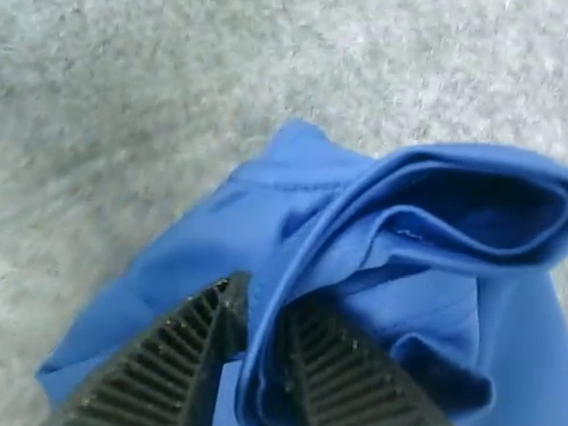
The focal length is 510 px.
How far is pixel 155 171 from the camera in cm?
18.4

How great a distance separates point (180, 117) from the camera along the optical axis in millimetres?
187

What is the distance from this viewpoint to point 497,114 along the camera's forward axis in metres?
0.200

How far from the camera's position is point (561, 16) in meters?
0.208

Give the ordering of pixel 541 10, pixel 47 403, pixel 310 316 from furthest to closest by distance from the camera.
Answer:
1. pixel 541 10
2. pixel 47 403
3. pixel 310 316

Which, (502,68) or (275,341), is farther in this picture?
(502,68)

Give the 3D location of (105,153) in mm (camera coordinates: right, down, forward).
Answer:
(-63, -21, 183)

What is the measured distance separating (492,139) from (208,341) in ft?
0.475

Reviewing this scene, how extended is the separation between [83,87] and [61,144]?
0.87 inches

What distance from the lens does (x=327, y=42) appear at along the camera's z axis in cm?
19.5

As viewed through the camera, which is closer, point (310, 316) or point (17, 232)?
point (310, 316)

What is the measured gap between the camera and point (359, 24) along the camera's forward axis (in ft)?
0.648

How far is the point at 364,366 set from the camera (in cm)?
9.7

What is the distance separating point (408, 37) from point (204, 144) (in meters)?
0.090

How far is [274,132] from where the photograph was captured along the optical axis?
0.190 m

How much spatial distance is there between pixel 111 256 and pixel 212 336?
0.084 metres

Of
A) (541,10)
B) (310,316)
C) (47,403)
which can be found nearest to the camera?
(310,316)

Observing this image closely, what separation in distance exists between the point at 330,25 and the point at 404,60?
32 millimetres

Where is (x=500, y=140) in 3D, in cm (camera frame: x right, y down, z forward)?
(8.4, -2.8, 19.9)

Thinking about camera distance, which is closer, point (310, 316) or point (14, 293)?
point (310, 316)

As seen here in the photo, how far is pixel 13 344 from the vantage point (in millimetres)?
171

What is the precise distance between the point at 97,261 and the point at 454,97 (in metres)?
0.146

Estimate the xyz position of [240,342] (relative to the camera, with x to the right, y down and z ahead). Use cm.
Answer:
(-1.0, 3.0, 11.9)
